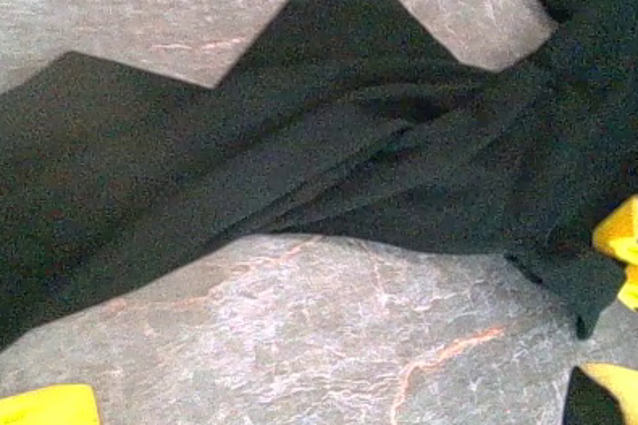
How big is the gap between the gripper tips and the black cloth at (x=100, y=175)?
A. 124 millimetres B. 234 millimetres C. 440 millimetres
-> B
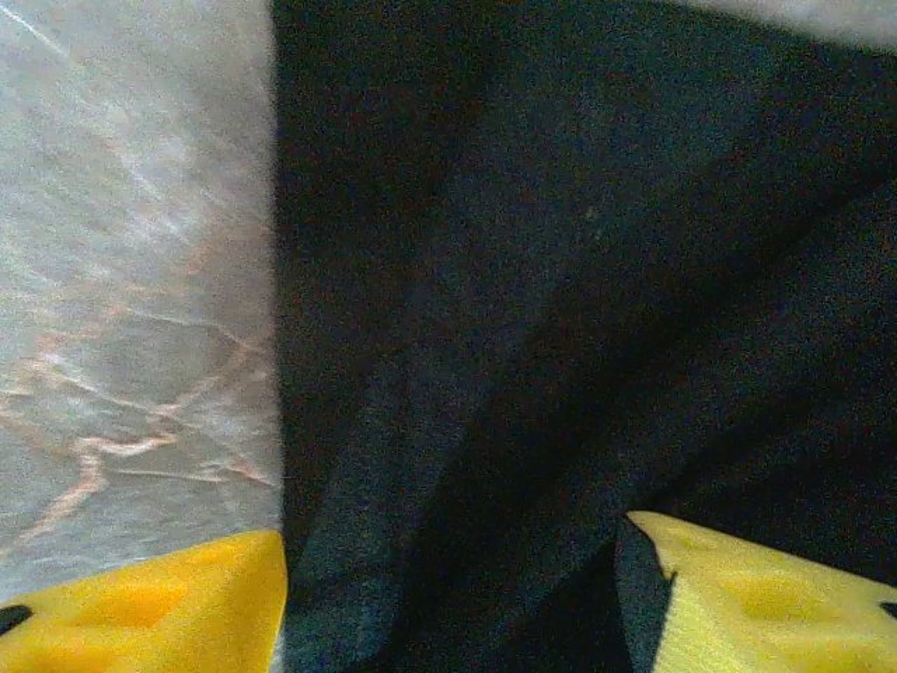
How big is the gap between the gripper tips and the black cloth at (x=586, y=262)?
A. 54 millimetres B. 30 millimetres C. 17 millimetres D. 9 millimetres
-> A
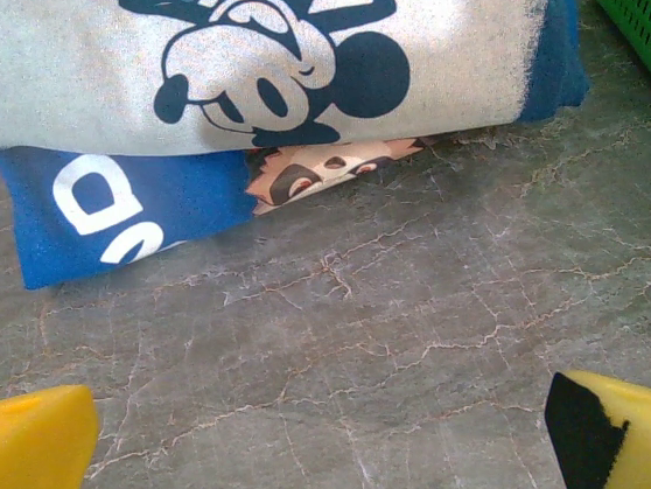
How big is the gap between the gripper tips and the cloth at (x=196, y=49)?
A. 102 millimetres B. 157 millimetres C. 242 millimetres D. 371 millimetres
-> A
